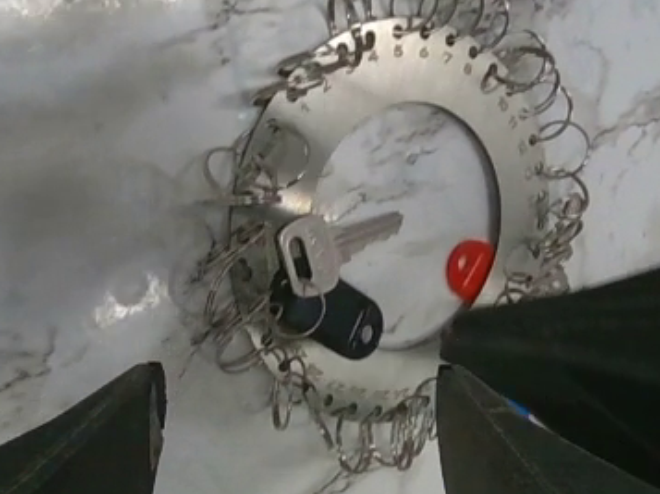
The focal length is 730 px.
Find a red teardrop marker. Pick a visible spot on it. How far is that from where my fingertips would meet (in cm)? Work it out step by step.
Where the fingertips would meet: pixel (297, 381), depth ≈ 14.9 cm
Red teardrop marker: pixel (468, 263), depth ≈ 27.5 cm
Ahead = object depth - fingertip depth = 27.5 - 14.9 = 12.6 cm
Right of the fingertips ≈ 5.9 cm
Down from the fingertips ≈ -2.9 cm
Distance = √(ahead² + right² + down²) = √(12.6² + 5.9² + (-2.9)²) = 14.2 cm
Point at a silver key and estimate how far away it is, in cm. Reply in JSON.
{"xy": [313, 248], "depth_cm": 23.2}
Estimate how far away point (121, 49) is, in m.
0.189
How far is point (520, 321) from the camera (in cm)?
17.3
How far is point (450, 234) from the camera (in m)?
0.268
